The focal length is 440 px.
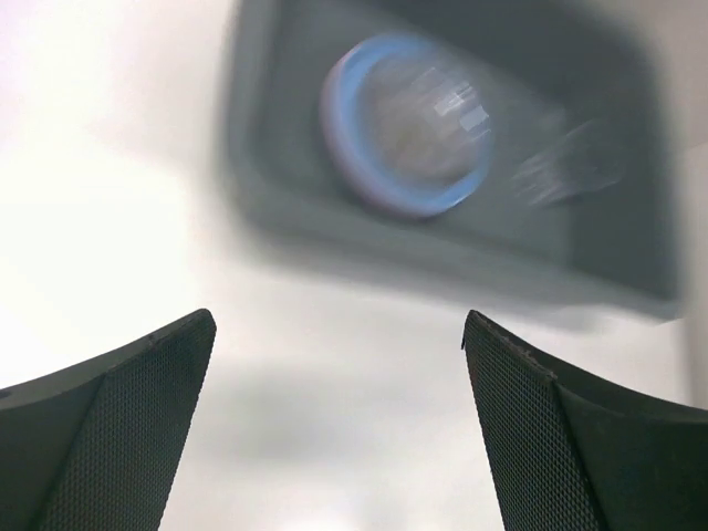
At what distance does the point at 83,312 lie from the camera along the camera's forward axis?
341 mm

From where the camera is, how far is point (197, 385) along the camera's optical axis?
13.5cm

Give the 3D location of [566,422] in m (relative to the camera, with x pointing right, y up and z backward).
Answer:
(0.038, -0.027, -0.076)

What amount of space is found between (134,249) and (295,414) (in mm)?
202

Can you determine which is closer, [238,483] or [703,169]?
[238,483]

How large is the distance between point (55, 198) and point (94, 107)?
0.088 metres

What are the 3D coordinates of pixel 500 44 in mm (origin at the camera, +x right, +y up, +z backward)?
(193, 296, -567)

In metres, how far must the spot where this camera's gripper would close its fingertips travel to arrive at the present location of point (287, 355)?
0.268

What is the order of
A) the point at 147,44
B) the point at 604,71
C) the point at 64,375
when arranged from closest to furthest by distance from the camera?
the point at 64,375 → the point at 147,44 → the point at 604,71

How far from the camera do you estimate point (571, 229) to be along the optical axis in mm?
602

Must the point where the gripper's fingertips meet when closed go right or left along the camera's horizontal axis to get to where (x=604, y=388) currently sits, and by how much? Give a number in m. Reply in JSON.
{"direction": "right", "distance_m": 0.055}

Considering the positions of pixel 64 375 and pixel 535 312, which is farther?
pixel 535 312

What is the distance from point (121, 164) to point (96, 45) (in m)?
0.112

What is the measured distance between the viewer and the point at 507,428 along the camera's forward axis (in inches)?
4.17

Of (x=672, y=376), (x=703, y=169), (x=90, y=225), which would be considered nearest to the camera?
(x=90, y=225)

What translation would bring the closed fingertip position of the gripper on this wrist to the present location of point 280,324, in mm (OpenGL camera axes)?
(-63, -35, -257)

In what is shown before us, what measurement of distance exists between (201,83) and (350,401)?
1.114 ft

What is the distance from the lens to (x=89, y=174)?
36.0 centimetres

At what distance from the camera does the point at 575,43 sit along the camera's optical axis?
1.826ft

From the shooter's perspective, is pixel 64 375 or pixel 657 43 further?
pixel 657 43

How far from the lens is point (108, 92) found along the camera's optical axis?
37.9 centimetres

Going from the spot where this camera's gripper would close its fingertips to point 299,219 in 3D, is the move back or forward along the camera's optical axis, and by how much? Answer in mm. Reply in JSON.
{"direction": "forward", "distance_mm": 137}

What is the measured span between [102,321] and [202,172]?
0.156m

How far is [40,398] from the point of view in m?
0.074

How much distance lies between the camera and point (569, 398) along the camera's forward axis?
77 mm

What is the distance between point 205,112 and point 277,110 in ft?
0.231

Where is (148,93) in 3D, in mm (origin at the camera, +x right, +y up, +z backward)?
(-188, 161, -394)
